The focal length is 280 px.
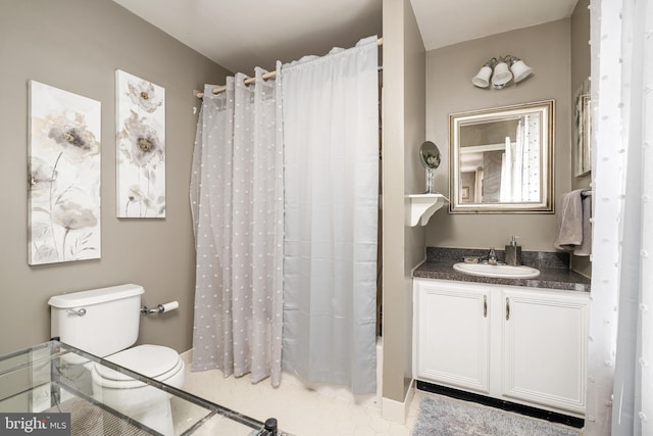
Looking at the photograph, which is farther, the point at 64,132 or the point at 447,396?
the point at 447,396

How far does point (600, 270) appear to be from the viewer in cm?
101

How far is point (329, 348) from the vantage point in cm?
187

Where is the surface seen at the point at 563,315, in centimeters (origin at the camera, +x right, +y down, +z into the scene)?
(132, 54, 158)

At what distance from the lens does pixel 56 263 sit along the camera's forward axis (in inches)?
61.3

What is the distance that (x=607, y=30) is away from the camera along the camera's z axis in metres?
1.00

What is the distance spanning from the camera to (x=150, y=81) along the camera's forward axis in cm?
204

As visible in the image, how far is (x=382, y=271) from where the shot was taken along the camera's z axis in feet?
6.16

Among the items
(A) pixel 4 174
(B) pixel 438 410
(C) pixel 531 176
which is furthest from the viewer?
(C) pixel 531 176

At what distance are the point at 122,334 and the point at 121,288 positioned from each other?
274 mm

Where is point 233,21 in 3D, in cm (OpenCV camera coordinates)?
(-67, -140, 202)

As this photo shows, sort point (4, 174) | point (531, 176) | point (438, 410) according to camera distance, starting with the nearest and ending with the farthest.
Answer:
1. point (4, 174)
2. point (438, 410)
3. point (531, 176)

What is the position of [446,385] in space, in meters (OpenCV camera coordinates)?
(0.79, 1.10, 1.86)

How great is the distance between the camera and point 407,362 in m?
1.77

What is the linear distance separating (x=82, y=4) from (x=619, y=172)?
2.77m

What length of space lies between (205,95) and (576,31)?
8.86ft

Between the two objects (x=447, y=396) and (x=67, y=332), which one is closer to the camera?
(x=67, y=332)

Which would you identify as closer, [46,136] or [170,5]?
[46,136]

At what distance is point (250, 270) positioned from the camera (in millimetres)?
2131

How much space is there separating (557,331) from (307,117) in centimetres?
198

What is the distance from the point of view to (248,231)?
2.14 metres

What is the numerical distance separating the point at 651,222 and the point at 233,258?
6.85ft

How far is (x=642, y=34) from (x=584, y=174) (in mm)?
1113
